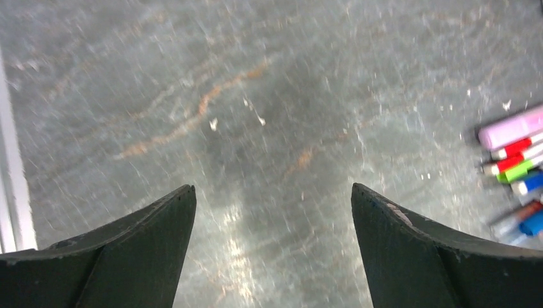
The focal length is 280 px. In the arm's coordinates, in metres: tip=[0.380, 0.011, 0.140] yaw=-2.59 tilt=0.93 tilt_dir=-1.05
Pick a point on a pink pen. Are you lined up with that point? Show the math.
Pink pen: at (513, 128)
Where the gripper would land if lowered straight down: (267, 179)
Gap right in the picture: about 0.253 m
Gap up in the picture: about 0.051 m
Picture right, in the arm's axes = (cos(yaw), sin(yaw)) = (cos(-2.59), sin(-2.59)) = (-0.852, -0.524)
Picture up, in the arm's axes = (-sin(yaw), cos(yaw)) = (0.524, -0.852)
Move = gap right * picture right + gap up * picture up = 0.253 * (-0.852, -0.524) + 0.051 * (0.524, -0.852) = (-0.189, -0.176) m
New position = tip + move = (0.380, 0.011) + (-0.189, -0.176) = (0.191, -0.165) m
Length of the move = sqrt((-0.189)^2 + (-0.176)^2) = 0.258 m
Lined up (within 0.02 m)? 0.258 >= 0.02, so no
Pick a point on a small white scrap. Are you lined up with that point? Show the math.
Small white scrap: at (214, 122)
Where the gripper would land if lowered straight down: (267, 179)
Gap right in the picture: about -0.052 m
Gap up in the picture: about 0.057 m
Picture right, in the arm's axes = (cos(yaw), sin(yaw)) = (cos(-2.59), sin(-2.59)) = (-0.852, -0.524)
Picture up, in the arm's axes = (-sin(yaw), cos(yaw)) = (0.524, -0.852)
Move = gap right * picture right + gap up * picture up = -0.052 * (-0.852, -0.524) + 0.057 * (0.524, -0.852) = (0.074, -0.021) m
New position = tip + move = (0.380, 0.011) + (0.074, -0.021) = (0.454, -0.010) m
Length of the move = sqrt(0.074^2 + (-0.021)^2) = 0.077 m
Lined up (within 0.02 m)? 0.077 >= 0.02, so no
